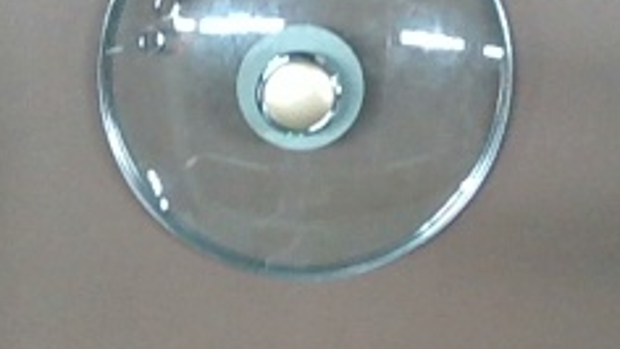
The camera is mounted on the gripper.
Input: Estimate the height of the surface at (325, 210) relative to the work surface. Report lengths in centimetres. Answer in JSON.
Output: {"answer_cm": 0.0}
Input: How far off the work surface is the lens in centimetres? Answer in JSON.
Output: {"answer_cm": 59.6}
